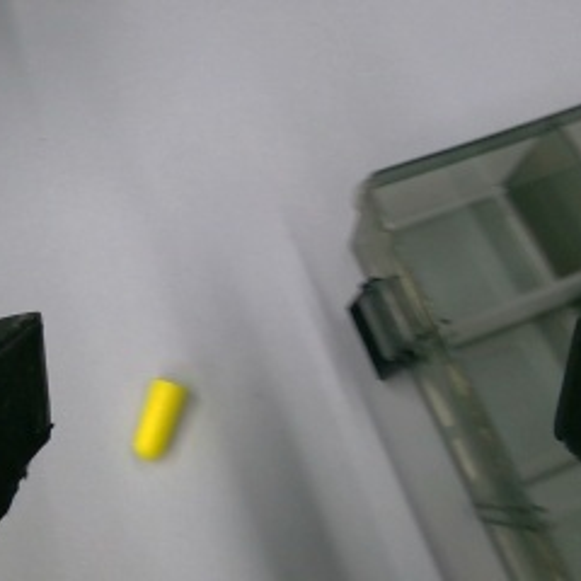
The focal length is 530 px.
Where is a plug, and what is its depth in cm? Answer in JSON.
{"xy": [160, 420], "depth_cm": 16.2}
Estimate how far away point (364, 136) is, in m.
0.21
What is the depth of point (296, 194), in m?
0.20
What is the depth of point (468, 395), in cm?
13.2
